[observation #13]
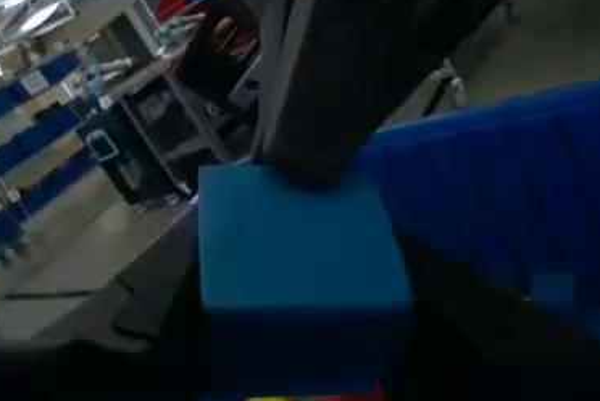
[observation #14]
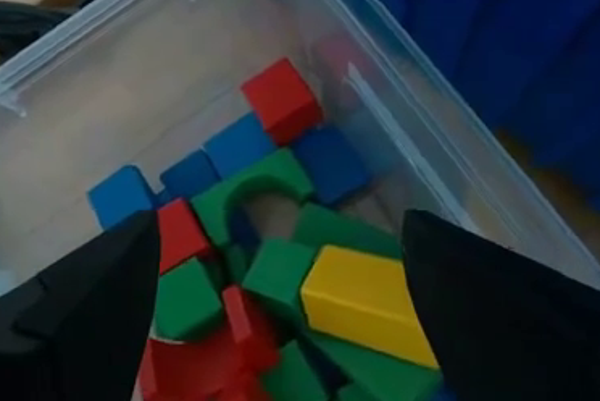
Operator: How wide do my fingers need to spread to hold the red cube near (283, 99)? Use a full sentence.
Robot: A gripper closing on the red cube near (283, 99) needs an opening of about 3.2cm.
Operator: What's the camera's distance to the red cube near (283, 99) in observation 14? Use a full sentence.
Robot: The red cube near (283, 99) in observation 14 is at a depth of 27.1cm.
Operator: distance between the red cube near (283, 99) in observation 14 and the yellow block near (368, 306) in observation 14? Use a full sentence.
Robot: Going straight from the red cube near (283, 99) in observation 14 to the yellow block near (368, 306) in observation 14 covers 11.0cm.
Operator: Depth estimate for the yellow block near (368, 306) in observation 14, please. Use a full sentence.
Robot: The distance between the lens and the yellow block near (368, 306) in observation 14 is 22.0cm.
